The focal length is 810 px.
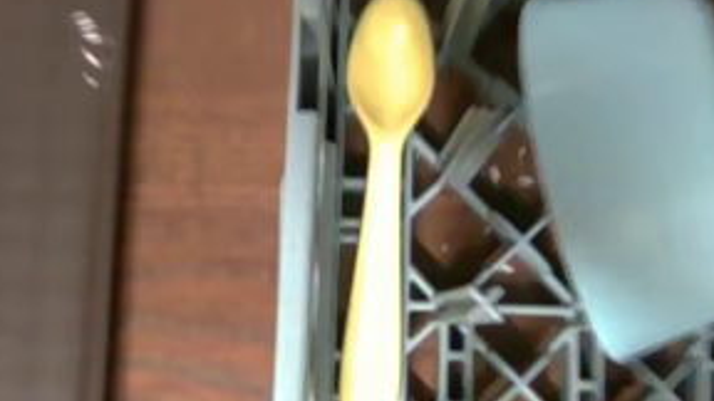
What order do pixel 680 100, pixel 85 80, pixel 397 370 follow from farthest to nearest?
1. pixel 85 80
2. pixel 397 370
3. pixel 680 100

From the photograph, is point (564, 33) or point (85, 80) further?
point (85, 80)

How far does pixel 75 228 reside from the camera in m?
0.324

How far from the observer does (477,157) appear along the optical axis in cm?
27.1

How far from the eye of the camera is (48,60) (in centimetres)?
33.7

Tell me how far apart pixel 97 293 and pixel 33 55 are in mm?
106

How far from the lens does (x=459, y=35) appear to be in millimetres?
304

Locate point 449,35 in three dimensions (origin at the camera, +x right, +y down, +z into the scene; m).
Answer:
(0.035, -0.061, 0.305)

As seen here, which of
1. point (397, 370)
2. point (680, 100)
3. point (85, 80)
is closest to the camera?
point (680, 100)

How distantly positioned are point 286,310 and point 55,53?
0.182 metres

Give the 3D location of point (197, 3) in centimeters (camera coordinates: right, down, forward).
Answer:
(-6.9, -8.4, 34.7)

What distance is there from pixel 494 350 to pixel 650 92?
132 mm

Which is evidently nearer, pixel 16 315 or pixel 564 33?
pixel 564 33

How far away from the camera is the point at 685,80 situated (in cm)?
21.6

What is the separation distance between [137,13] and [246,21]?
0.047 meters

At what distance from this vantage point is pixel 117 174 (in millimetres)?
328

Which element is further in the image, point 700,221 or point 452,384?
point 452,384

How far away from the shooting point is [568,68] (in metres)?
0.220

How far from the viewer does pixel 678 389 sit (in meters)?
0.310

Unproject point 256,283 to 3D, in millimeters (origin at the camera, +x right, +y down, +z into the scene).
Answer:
(-41, 34, 326)

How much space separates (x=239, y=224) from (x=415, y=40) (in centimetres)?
10.2

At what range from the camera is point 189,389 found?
31.7cm

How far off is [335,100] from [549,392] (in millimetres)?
140
